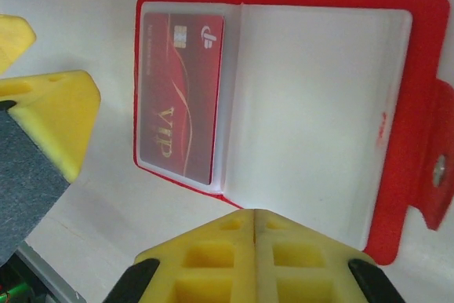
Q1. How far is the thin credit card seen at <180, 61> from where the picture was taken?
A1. around 6.3 inches

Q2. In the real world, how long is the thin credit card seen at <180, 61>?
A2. around 3.3 inches

